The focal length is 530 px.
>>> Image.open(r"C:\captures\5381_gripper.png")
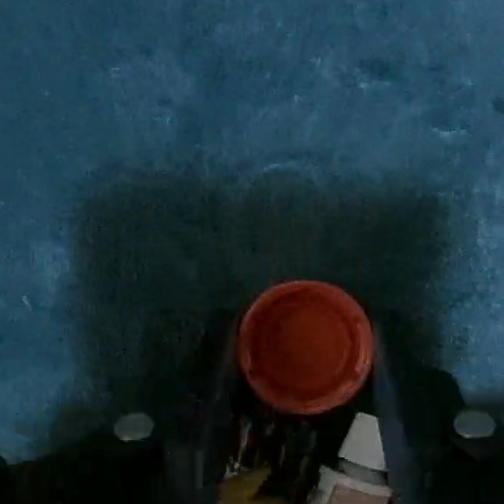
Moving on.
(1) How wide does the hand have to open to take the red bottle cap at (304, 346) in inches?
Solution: I'd estimate 1.2 inches.
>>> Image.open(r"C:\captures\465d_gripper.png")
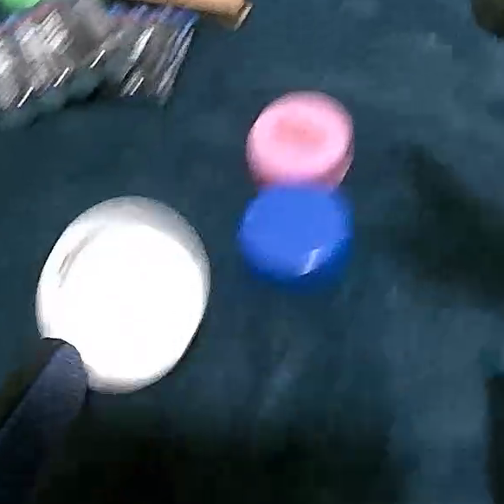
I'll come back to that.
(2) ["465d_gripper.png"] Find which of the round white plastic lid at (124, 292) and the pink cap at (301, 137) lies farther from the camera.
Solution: The pink cap.
